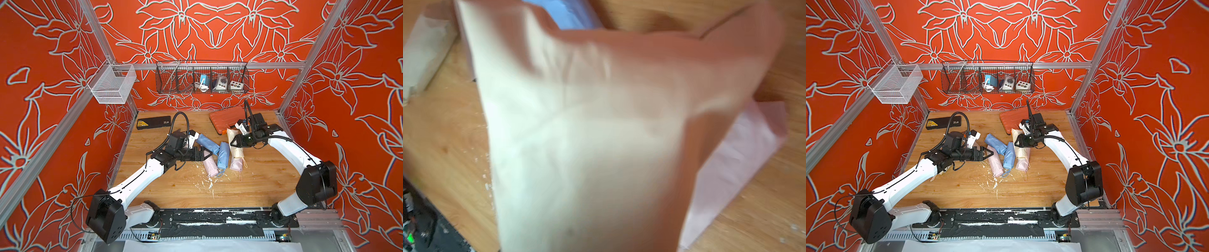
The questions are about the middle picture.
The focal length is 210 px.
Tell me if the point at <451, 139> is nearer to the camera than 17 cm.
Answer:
no
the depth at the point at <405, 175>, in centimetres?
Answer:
It's about 45.9 cm away.
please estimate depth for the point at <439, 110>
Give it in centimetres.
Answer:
It's roughly 38.6 cm from the lens.
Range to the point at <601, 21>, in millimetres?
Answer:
The depth is 243 mm.
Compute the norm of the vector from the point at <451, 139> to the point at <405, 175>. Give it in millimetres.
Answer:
About 201 mm apart.
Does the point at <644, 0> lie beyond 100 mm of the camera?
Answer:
yes
